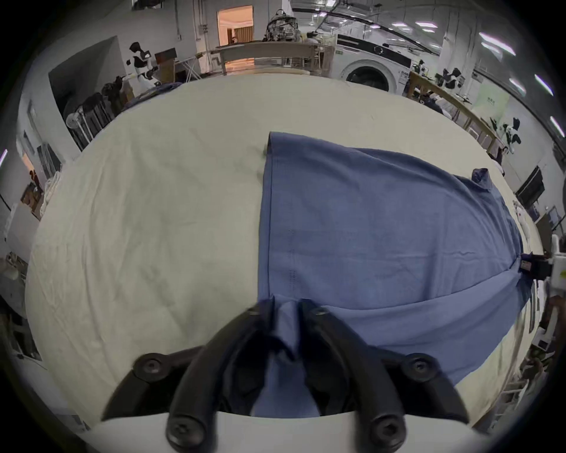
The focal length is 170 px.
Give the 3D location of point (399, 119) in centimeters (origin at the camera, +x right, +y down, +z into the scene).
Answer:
(30.8, -28.4, 31.5)

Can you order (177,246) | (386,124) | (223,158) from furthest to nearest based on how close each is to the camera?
(386,124), (223,158), (177,246)

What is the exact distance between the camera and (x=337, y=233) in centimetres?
14.5

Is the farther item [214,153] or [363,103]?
[363,103]

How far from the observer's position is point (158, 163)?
18.8 cm

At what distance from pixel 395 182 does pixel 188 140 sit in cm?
29.7

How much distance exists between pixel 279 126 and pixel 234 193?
0.149m

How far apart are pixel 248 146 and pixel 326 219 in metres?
0.145

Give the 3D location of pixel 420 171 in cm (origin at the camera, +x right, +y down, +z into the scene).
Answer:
(19.0, -7.7, 17.4)

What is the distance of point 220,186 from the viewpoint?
170 mm

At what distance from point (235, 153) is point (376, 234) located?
19.0 centimetres

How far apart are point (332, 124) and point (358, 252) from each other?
0.228 m

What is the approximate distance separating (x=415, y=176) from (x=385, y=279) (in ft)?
0.450

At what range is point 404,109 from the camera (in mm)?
393

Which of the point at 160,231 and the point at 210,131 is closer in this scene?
the point at 160,231

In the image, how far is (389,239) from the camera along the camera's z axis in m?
0.149

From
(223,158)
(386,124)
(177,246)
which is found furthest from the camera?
(386,124)

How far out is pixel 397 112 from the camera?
0.353 meters

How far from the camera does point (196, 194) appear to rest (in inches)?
6.43

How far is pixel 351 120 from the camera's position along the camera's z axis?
26.9 centimetres

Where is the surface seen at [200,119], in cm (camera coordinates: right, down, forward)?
(-15.7, -20.4, 25.3)

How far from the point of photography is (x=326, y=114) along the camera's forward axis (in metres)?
0.271

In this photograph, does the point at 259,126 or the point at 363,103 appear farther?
the point at 363,103
